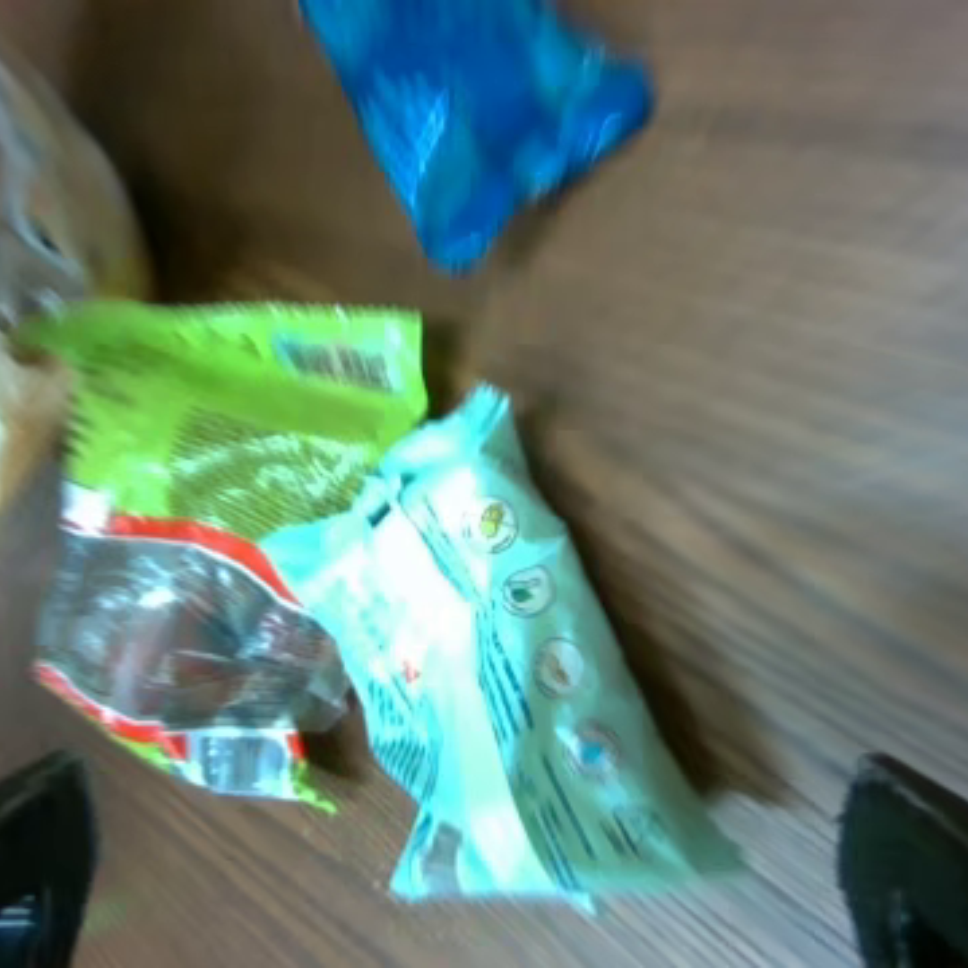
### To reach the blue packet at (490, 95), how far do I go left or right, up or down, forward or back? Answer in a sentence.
That's 0.005 m right, 0.069 m up and 0.144 m forward.

